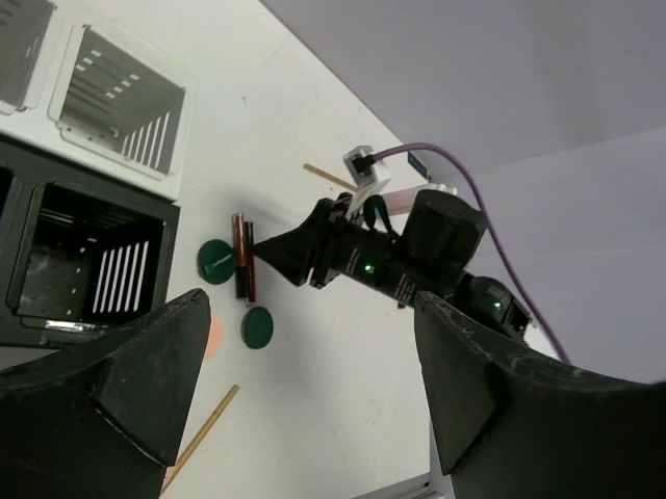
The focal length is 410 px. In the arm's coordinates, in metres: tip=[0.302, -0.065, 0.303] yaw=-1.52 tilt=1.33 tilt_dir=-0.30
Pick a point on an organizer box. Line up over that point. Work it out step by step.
Organizer box: pixel (104, 199)
Going straight down, the gripper lands at: (17, 331)
Offset right in the image ≈ -0.008 m (measured parallel to the ground, though from here the point appears right of the landing spot)
Offset up in the image ≈ 0.076 m
Image right, in the arm's axes = (cos(yaw), sin(yaw)) = (cos(-1.52), sin(-1.52)) = (0.051, -0.999)
Image up, in the arm's axes = (-sin(yaw), cos(yaw)) = (0.999, 0.051)
Move = offset right × image right + offset up × image up = -0.008 × (0.051, -0.999) + 0.076 × (0.999, 0.051) = (0.076, 0.012) m
Target = tip + move = (0.302, -0.065) + (0.076, 0.012) = (0.378, -0.053) m
Distance to move = √(0.076² + 0.012²) = 0.077 m
Lined up before moving (within 0.02 m)? 0.077 ≥ 0.02, so no
